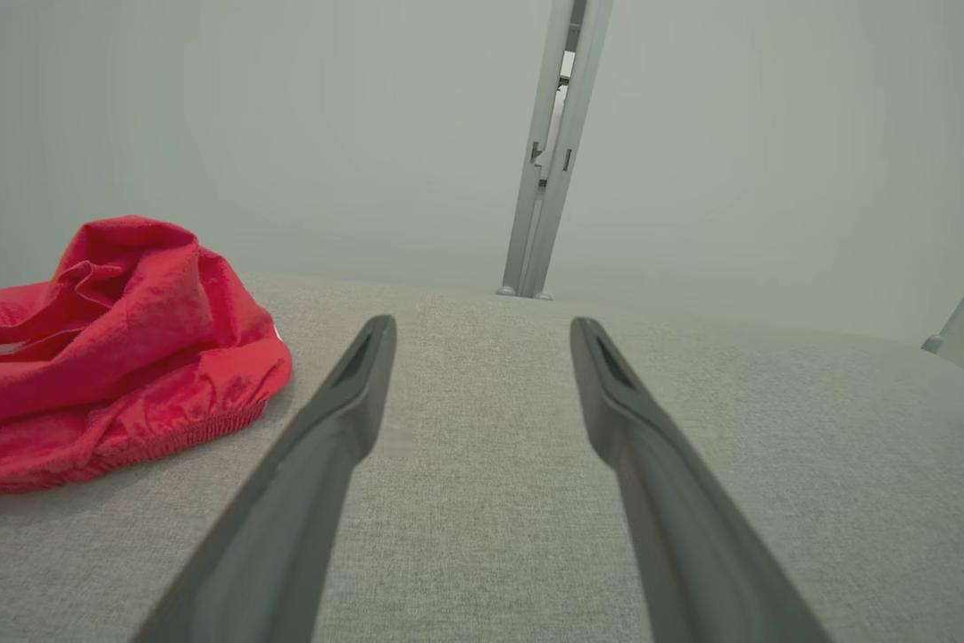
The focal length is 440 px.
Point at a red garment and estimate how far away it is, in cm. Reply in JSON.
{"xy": [77, 356], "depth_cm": 20.0}
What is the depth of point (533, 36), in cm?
65.1
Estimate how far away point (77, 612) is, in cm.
17.6
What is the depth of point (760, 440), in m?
0.321
